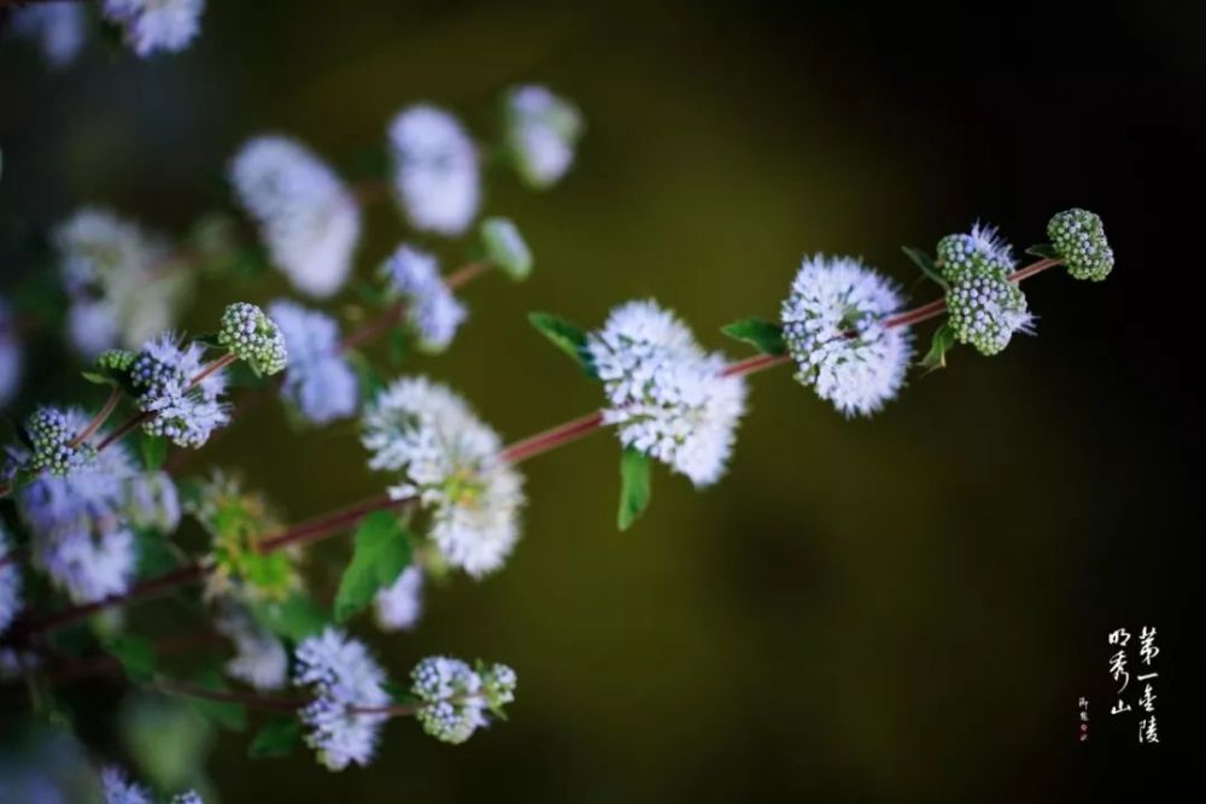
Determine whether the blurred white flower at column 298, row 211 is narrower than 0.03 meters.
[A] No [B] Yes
[B]
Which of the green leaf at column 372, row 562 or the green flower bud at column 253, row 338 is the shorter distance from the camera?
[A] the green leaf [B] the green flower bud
[B]
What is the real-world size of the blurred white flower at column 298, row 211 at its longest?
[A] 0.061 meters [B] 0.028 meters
[B]
